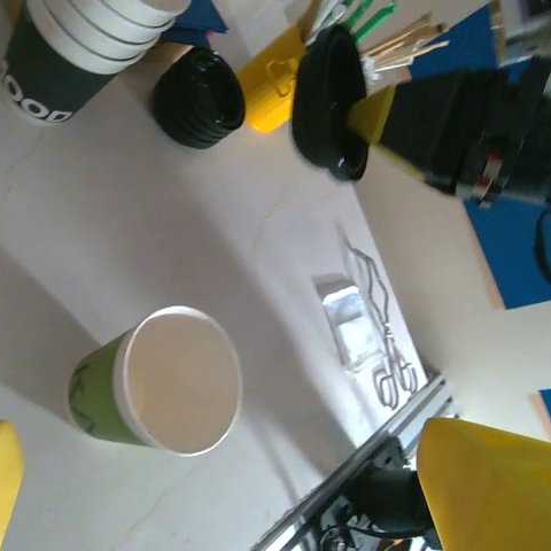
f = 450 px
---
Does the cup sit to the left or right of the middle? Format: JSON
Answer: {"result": "left"}
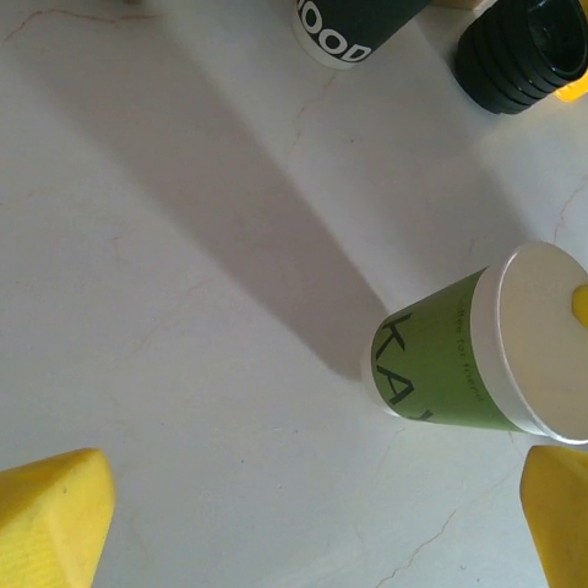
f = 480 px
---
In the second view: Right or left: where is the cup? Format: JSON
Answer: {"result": "right"}
